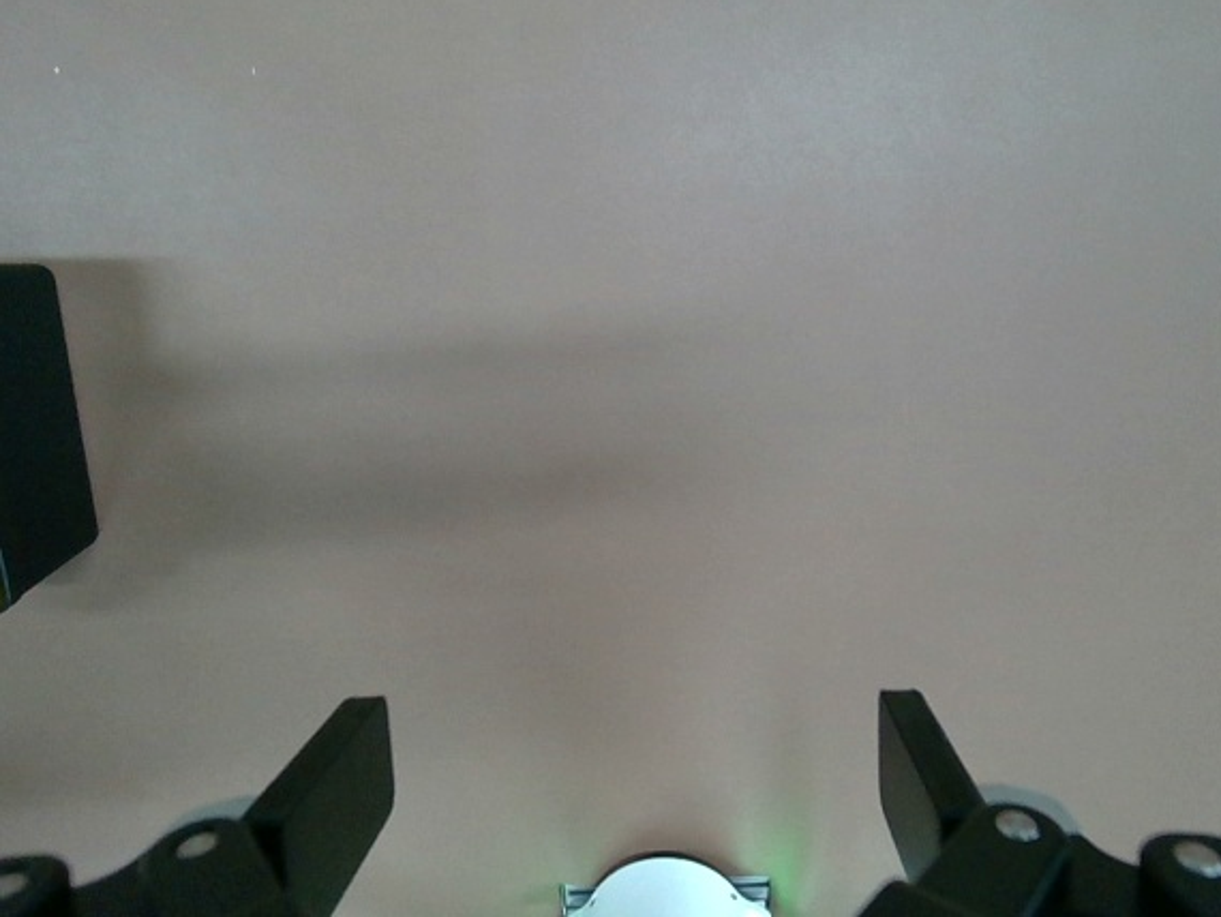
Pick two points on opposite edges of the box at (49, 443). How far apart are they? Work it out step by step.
Real size ≈ 22.1 cm
Edge pixels: (49, 271), (49, 575)
Size in pixels = 575 − 271 = 304 px
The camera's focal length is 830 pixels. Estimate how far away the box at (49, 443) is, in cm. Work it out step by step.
Distance from the camera = focal length × real size ÷ size in pixels = 830 × 22.1 ÷ 304 = 60.3 cm
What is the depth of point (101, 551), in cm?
67.0
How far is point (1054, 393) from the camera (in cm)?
62.9
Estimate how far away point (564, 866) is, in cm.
74.1
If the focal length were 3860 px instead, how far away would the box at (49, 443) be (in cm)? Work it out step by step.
Distance from the camera = focal length × real size ÷ size in pixels = 3860 × 22.1 ÷ 304 = 280.6 cm
